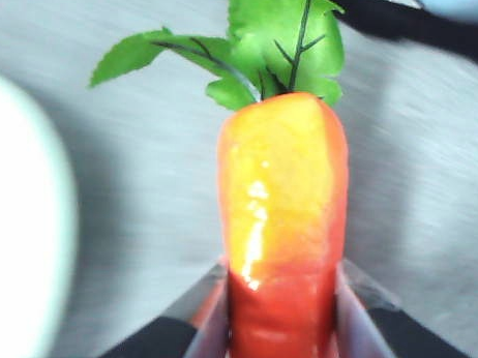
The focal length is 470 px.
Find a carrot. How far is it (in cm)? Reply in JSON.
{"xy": [282, 175], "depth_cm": 11.8}
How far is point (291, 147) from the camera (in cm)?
12.0
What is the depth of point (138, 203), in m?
0.20
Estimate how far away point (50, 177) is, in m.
0.20
